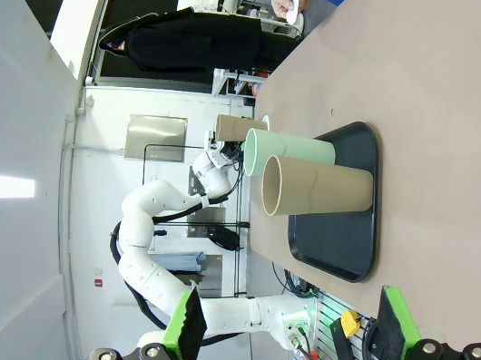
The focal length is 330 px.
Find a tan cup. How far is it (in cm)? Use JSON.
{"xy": [297, 186], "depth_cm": 43.1}
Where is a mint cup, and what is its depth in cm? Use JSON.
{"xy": [262, 145], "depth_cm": 54.4}
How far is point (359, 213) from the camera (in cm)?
52.9
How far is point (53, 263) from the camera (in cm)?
318.3
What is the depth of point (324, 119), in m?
0.660
